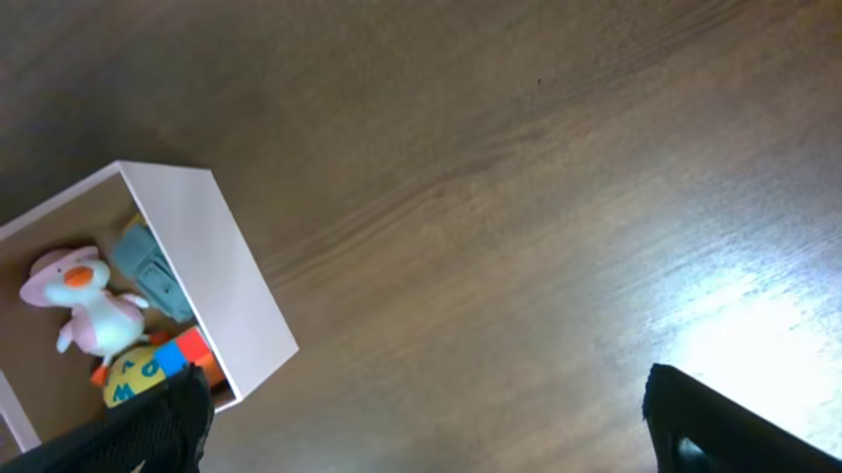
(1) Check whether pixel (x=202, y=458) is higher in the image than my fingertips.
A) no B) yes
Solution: A
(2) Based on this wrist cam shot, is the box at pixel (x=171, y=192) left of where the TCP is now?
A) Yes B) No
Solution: A
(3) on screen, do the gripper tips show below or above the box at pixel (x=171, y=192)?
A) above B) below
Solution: B
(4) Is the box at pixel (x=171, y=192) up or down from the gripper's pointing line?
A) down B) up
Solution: A
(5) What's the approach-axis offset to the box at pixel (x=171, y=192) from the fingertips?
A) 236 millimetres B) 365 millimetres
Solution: A
